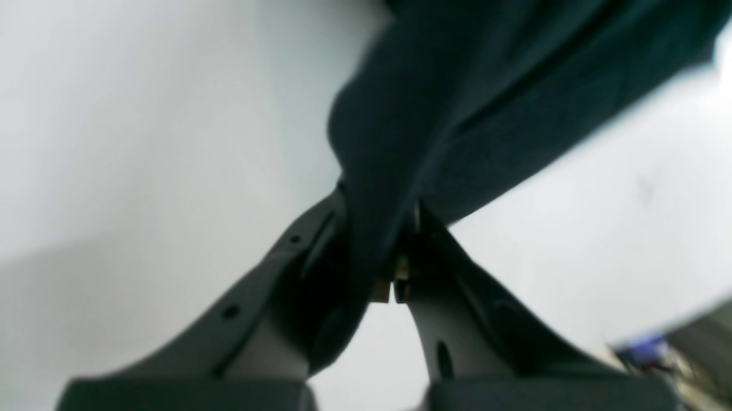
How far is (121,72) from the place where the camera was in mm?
139

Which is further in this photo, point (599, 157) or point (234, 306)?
point (599, 157)

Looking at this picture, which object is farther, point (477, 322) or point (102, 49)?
point (102, 49)

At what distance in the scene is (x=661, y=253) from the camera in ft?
0.622

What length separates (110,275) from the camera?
16.2cm

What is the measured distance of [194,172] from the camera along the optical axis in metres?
0.154

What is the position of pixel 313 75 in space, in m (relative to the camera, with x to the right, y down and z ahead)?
(-0.028, -0.063, 0.147)

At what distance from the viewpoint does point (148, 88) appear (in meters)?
0.142

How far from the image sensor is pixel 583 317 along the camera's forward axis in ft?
0.644

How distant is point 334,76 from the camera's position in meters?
0.147

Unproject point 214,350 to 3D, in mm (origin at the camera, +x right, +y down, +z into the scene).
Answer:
(-27, 24, 52)

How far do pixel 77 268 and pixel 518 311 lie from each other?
0.208 metres

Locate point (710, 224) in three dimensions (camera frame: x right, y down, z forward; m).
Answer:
(0.211, 0.010, 0.190)

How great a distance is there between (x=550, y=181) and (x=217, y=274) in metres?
0.192

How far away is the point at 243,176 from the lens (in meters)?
0.156

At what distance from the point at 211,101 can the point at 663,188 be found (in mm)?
252

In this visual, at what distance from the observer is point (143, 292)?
16.6 centimetres

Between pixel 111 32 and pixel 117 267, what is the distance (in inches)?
4.48

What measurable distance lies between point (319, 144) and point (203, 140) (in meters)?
0.056

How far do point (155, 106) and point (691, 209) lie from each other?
0.992 ft
